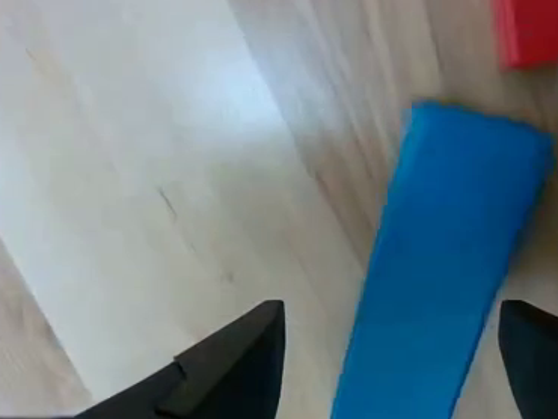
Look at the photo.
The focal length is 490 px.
[request] If I poke the blue block at pixel (438,282) on its left side, will it slide toward the centre of the photo? Answer in JSON.
[reply] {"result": "no"}
[request] For a grab at the centre of this view, which way would the grab be too far relative to the blue block at pixel (438,282), left or right? Answer in JSON.
[reply] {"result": "left"}
